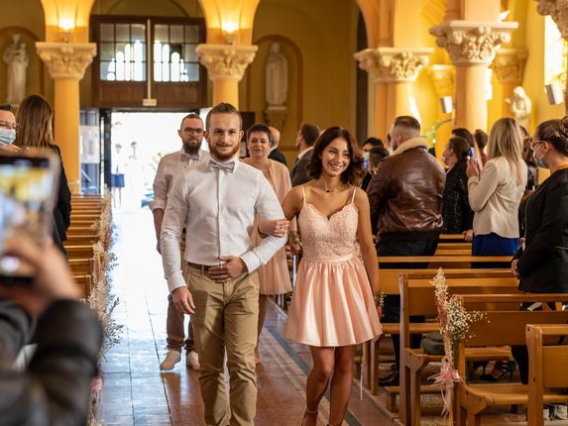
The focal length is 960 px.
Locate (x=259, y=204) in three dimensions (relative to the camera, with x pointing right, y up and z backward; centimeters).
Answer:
(-13, 4, -497)

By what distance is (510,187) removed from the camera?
7623 millimetres

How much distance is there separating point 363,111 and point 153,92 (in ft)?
20.3

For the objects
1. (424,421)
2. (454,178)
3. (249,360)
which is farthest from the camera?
(454,178)

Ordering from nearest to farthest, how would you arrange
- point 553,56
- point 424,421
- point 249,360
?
point 249,360 → point 424,421 → point 553,56

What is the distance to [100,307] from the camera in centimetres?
463

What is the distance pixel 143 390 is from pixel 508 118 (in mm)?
3462

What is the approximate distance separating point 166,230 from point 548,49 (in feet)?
52.1

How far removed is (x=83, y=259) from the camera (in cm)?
738

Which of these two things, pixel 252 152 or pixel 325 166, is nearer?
pixel 325 166

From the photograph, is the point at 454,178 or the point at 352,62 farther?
the point at 352,62

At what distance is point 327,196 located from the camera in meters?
5.29

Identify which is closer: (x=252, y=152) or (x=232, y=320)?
(x=232, y=320)

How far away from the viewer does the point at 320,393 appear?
5.24 meters

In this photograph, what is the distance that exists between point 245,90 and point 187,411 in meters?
22.4

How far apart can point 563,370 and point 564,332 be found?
0.16 m

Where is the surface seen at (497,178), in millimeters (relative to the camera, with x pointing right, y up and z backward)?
(1672, 268, -7484)

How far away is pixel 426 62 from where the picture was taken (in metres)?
20.1

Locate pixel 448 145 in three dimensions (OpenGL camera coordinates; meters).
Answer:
(1.53, 0.63, -8.89)

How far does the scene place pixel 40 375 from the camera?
1483 millimetres

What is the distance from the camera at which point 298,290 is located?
17.2 feet

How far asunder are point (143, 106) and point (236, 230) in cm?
2147

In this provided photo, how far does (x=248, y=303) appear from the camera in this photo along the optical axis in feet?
16.1
